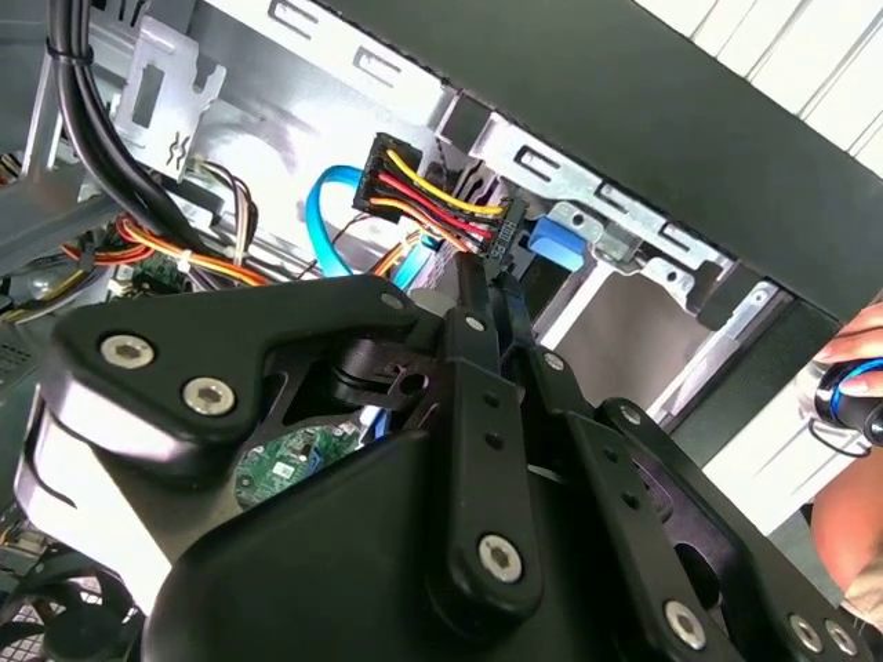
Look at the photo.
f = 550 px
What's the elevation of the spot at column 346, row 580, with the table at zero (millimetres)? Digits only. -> 273
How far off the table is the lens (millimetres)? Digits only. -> 315
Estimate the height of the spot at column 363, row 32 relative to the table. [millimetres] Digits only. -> 172
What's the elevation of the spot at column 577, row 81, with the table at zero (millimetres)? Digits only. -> 174
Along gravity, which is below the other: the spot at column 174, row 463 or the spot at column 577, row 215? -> spot at column 577, row 215
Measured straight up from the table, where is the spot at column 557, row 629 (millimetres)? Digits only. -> 272
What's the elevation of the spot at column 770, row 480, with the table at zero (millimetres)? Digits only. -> 0
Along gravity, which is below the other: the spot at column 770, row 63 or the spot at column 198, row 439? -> spot at column 770, row 63
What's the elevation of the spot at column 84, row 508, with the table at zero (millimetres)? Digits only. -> 261
